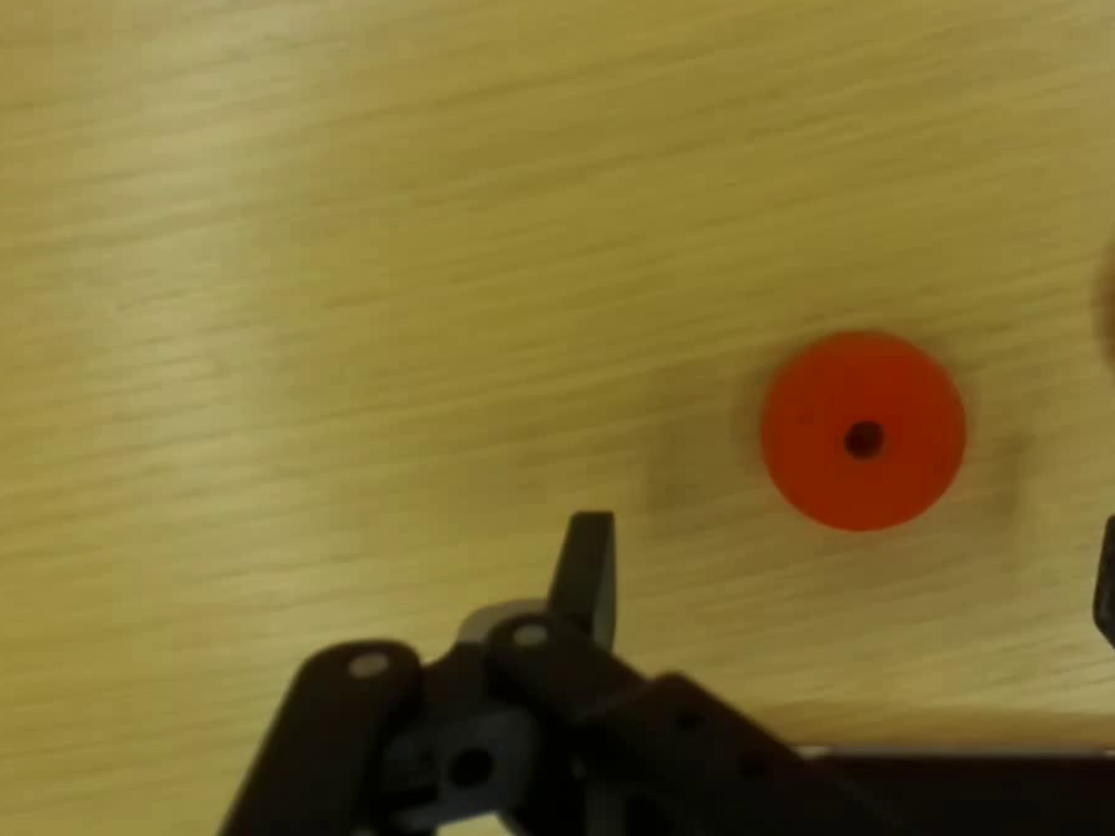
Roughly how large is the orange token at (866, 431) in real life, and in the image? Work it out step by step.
Physical size ≈ 3.6 cm
Edges: (761, 431), (964, 431)
Size in the image = 964 - 761 = 203 px
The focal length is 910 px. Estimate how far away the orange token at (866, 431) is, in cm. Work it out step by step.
Distance = focal length * physical size / size in the image = 910 * 3.6 / 203 = 16.1 cm
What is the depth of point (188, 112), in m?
0.153
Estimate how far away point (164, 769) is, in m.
0.195
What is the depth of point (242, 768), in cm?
19.5
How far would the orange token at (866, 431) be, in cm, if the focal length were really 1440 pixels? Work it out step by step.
Distance = focal length * physical size / size in the image = 1440 * 3.6 / 203 = 25.5 cm
